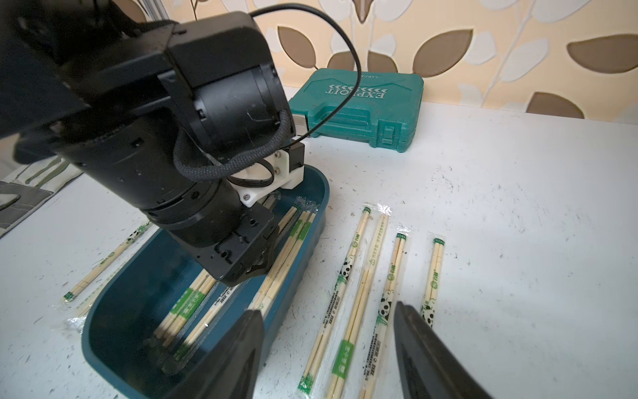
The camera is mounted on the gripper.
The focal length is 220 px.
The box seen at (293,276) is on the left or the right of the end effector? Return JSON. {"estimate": "left"}
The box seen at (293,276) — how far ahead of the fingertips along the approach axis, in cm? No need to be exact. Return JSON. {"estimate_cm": 10}
